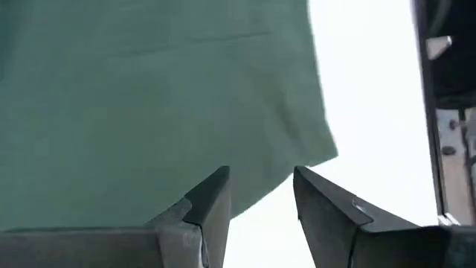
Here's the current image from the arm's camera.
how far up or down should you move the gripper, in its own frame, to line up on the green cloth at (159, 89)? up: 26 mm
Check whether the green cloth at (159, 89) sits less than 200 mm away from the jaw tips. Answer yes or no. yes
